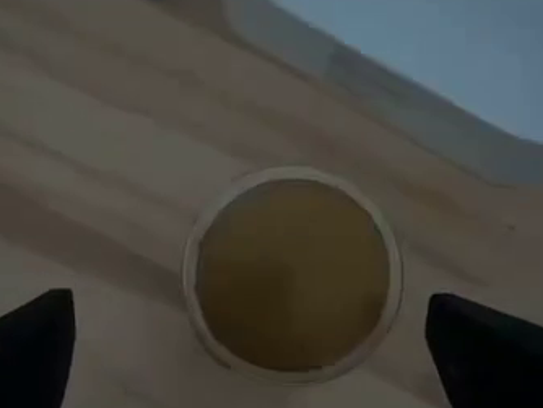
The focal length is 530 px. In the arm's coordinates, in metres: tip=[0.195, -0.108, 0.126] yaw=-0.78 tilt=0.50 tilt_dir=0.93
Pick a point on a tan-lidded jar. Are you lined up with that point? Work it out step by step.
Tan-lidded jar: at (291, 272)
Going straight down, the gripper lands at: (256, 304)
Gap right in the image ≈ 0.010 m
Gap up in the image ≈ 0.008 m
Image right, in the arm's axes = (cos(yaw), sin(yaw)) = (cos(-0.78), sin(-0.78)) = (0.711, -0.703)
Image up, in the arm's axes = (-sin(yaw), cos(yaw)) = (0.703, 0.711)
Move = gap right × image right + gap up × image up = 0.010 × (0.711, -0.703) + 0.008 × (0.703, 0.711) = (0.013, -0.001) m
Target = tip + move = (0.195, -0.108) + (0.013, -0.001) = (0.208, -0.109) m
Length of the move = √(0.013² + (-0.001)²) = 0.013 m
Lined up (within 0.02 m)? 0.013 < 0.02, so yes
